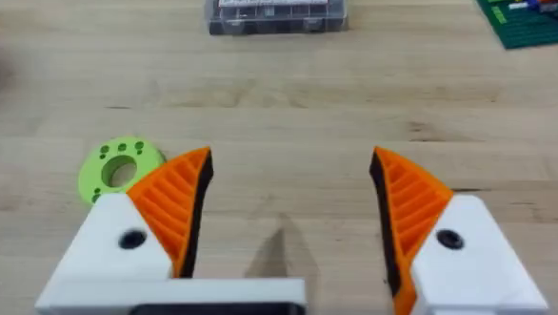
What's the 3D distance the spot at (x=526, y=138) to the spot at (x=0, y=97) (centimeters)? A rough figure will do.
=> 52 cm
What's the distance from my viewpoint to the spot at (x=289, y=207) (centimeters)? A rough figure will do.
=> 31 cm
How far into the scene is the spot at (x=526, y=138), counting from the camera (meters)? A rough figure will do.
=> 0.31 m
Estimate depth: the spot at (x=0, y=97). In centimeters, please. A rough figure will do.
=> 36 cm
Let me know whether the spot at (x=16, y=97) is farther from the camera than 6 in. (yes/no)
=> yes
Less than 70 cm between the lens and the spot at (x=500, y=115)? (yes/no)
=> yes
